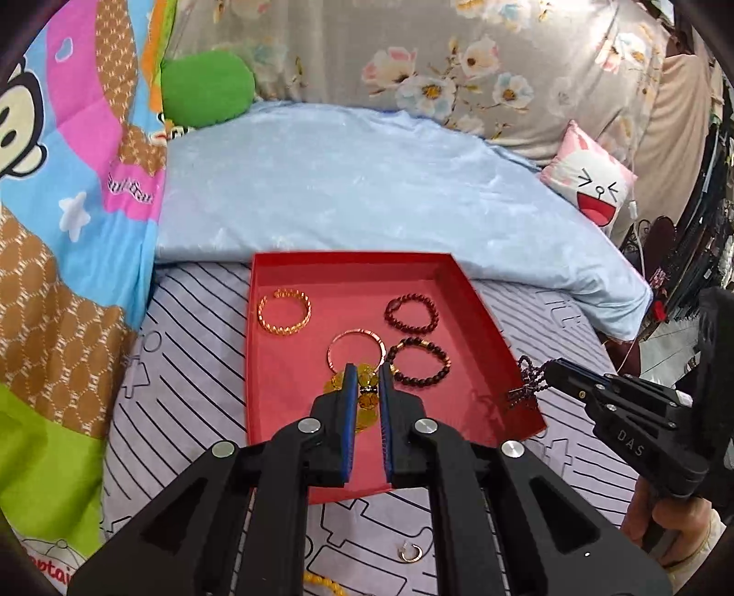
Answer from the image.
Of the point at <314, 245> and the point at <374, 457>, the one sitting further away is the point at <314, 245>.
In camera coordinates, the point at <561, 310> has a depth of 39.7 centimeters.
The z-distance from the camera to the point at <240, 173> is 41.3 centimeters.
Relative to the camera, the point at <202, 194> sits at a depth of 34.8 centimeters.
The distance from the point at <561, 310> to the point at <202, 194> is 60.4 centimeters.
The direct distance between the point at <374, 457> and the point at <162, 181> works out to 47.5 centimeters.
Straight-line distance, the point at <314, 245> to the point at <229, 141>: 43.9 centimeters.
